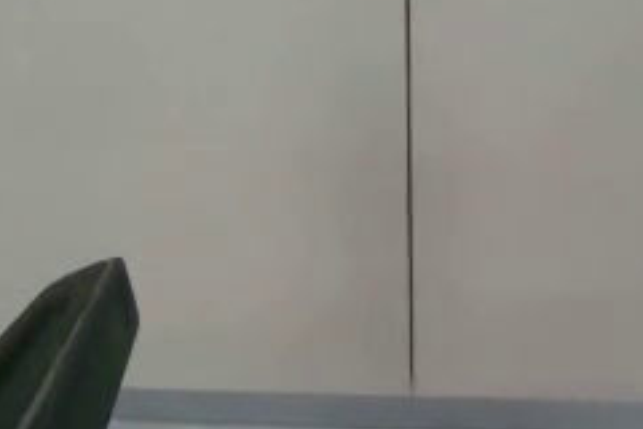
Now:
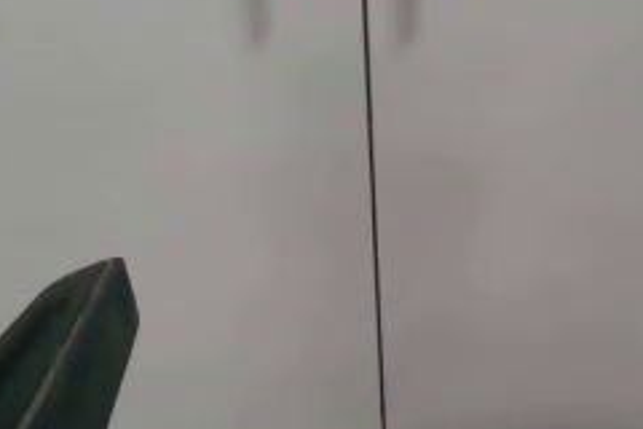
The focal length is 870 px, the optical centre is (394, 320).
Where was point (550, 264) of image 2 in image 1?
[563, 186]
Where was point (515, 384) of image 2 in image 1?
[531, 304]
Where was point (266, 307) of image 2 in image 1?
[311, 224]
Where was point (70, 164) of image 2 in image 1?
[147, 88]
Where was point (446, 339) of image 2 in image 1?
[469, 258]
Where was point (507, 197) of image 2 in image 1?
[526, 122]
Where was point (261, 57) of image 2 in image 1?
out of view
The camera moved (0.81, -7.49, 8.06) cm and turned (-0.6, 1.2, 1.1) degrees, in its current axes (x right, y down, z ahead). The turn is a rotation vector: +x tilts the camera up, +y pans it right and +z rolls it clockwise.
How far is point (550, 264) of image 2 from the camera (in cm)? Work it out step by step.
Same point in image 1: (563, 186)
Lens distortion: small
Without the rotation = (563, 186) rotated by (0.6, -1.2, -1.1) degrees = (542, 174)
Parallax in y = 174 - 264 = -90 px
Pixels from centre = 174 - 320 = -146 px
Depth = (focal length * move down - pixels from centre * move ahead) / parallax = (870 * (-7.49) - (-146) * 8.06) / (-90) = (-6516.3 - (-1176.76)) / (-90) = -5339.54 / (-90) = 59.3 cm
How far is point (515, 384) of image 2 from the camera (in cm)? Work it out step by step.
Same point in image 1: (531, 304)
Lens distortion: small
Without the rotation = (531, 304) rotated by (0.6, -1.2, -1.1) degrees = (512, 293)
Parallax in y = 293 - 384 = -91 px
Pixels from centre = 293 - 320 = -27 px
Depth = (focal length * move down - pixels from centre * move ahead) / parallax = (870 * (-7.49) - (-27) * 8.06) / (-91) = (-6516.3 - (-217.62)) / (-91) = -6298.68 / (-91) = 69.2 cm
